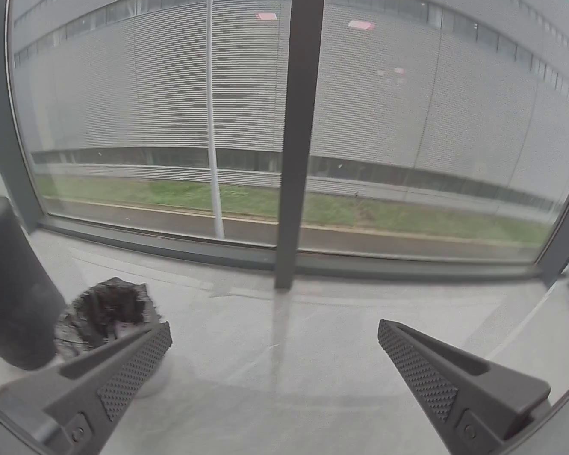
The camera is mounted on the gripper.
The spot at pixel <362, 87> is how far from the camera? 544 millimeters
Depth to the spot at pixel <243, 20>, please. 456 millimeters
distance camera the spot at pixel <122, 59> 500 millimeters
How far off is the spot at pixel <425, 291> from whoever took this picture? 800 millimeters
camera to the spot at pixel <370, 129> distance pls 618 millimeters
Figure out whether the spot at pixel <181, 340> or the spot at pixel <118, 263> is nearer the camera. The spot at pixel <181, 340>
